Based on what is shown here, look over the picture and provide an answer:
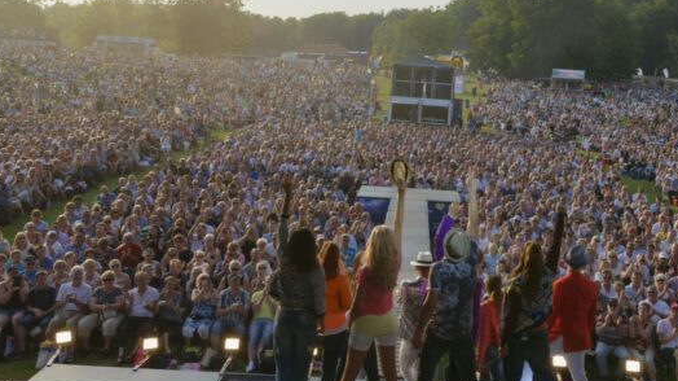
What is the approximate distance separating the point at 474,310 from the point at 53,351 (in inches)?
217

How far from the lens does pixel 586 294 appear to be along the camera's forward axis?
16.8 ft

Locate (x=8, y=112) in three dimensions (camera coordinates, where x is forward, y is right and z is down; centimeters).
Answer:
(2909, -1238, -297)

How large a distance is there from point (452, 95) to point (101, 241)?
29027 millimetres

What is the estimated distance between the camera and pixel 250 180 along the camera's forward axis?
1640cm

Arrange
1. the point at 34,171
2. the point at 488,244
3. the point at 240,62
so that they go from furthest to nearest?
the point at 240,62 > the point at 34,171 > the point at 488,244

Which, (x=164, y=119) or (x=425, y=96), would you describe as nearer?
(x=164, y=119)

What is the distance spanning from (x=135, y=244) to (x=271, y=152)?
10.0 metres

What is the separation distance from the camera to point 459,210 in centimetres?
1167

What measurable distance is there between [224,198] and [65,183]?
258 inches

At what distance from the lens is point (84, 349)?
892cm

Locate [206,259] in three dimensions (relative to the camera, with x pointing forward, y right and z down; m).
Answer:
(9.73, -1.69, 0.89)

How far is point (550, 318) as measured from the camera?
5.23m

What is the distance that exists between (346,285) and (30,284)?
5600 millimetres

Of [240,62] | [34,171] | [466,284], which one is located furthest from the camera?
[240,62]

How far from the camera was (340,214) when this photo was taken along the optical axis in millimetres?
12823

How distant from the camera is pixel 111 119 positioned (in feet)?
86.7

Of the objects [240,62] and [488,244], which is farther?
[240,62]

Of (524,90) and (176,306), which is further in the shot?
(524,90)

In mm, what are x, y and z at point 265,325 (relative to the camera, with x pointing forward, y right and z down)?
(8416, -805, 1507)

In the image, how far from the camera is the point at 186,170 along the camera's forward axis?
18446 millimetres

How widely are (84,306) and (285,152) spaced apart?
1184 centimetres

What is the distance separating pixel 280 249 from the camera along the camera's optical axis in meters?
4.86
